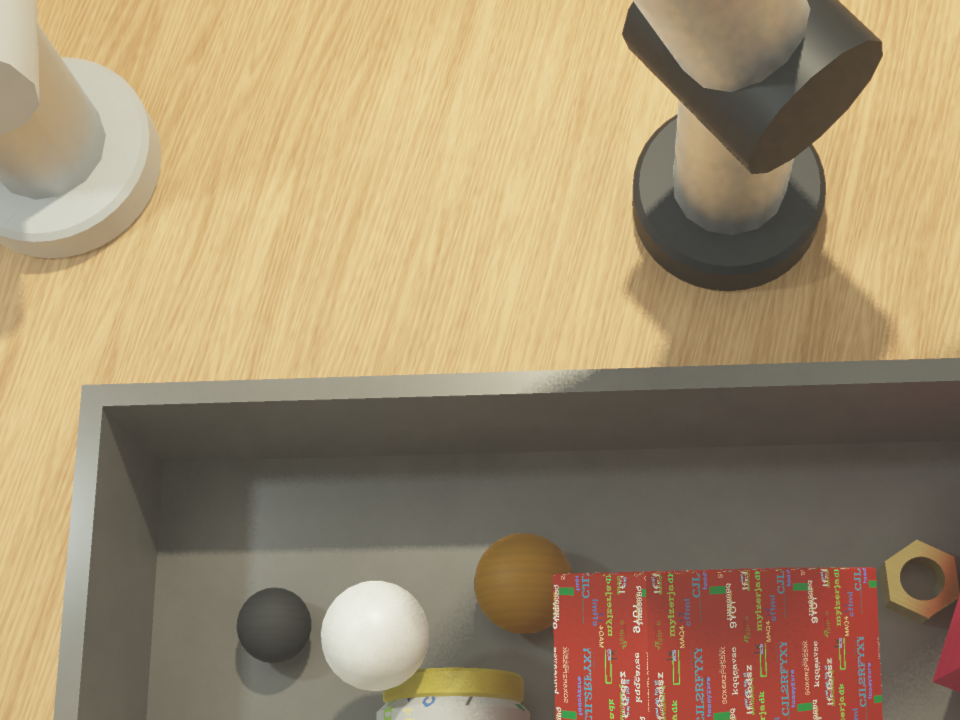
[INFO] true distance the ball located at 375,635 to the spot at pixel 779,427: 0.265m
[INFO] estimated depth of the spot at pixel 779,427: 0.871m
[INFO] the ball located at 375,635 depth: 0.772m
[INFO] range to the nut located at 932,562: 0.862m
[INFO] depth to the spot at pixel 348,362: 0.951m
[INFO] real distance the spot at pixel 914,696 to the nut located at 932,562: 0.076m
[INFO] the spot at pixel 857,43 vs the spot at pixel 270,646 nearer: the spot at pixel 857,43
